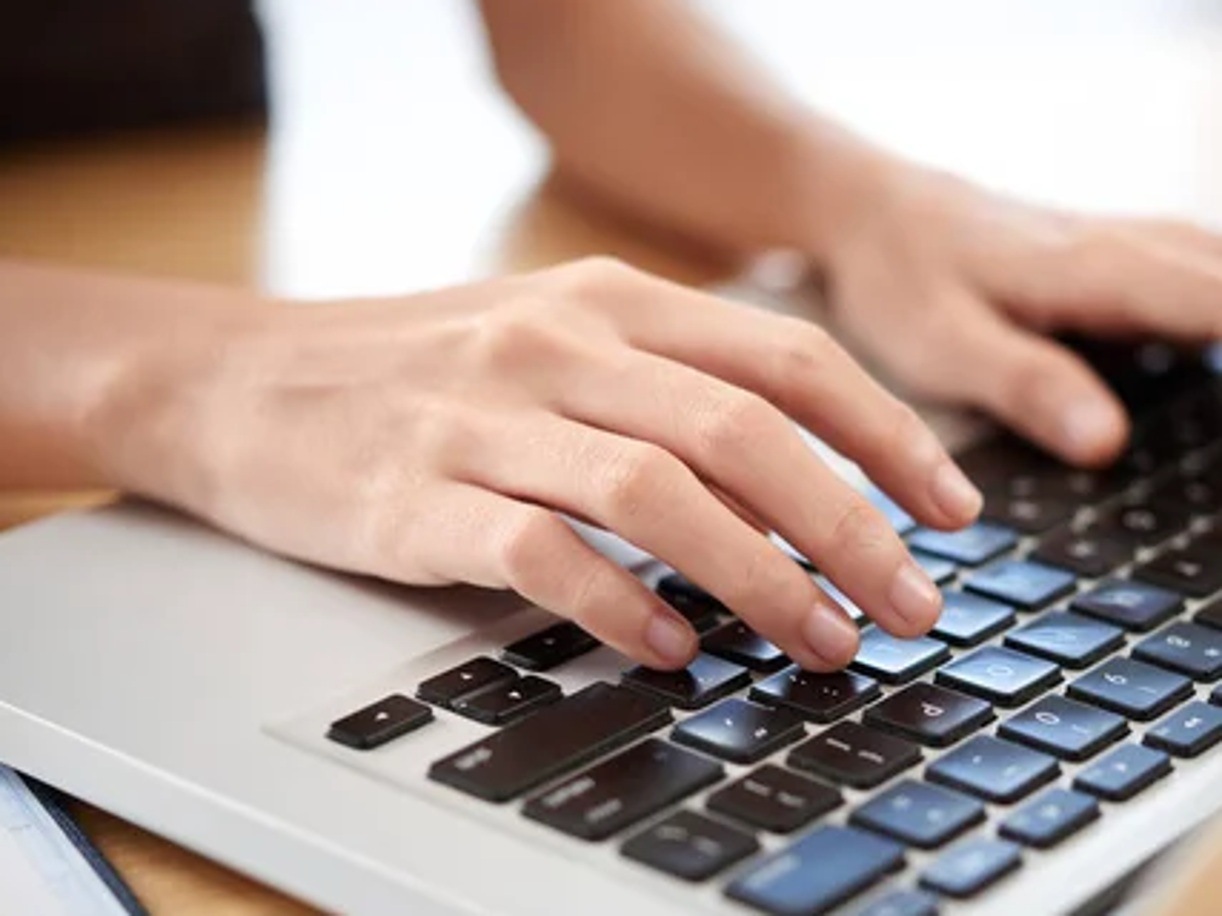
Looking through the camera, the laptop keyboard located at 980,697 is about 52.3 centimetres away.
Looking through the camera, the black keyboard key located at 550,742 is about 50.2 centimetres away.
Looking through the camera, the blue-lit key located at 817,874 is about 46.2 centimetres away.
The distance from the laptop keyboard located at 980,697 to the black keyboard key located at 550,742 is 7.3 centimetres.
